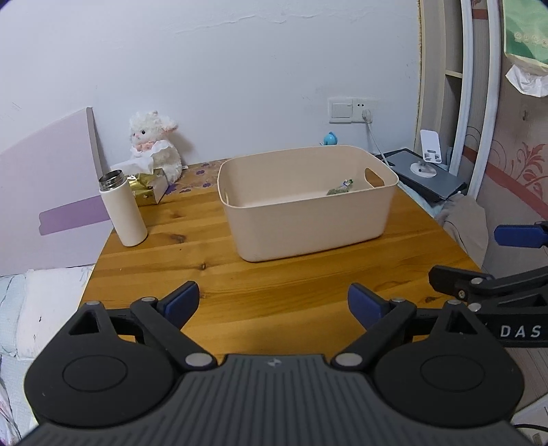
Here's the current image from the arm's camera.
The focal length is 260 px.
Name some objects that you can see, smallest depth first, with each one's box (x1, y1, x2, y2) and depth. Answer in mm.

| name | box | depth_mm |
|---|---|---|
| white thermos bottle | [99, 170, 148, 247] | 414 |
| beige plastic bin | [218, 145, 398, 262] | 553 |
| tissue box | [127, 169, 168, 206] | 591 |
| white plush toy | [130, 111, 183, 185] | 620 |
| white phone stand | [410, 130, 442, 178] | 670 |
| blue round toy | [323, 132, 338, 145] | 769 |
| white wall socket | [351, 98, 378, 123] | 787 |

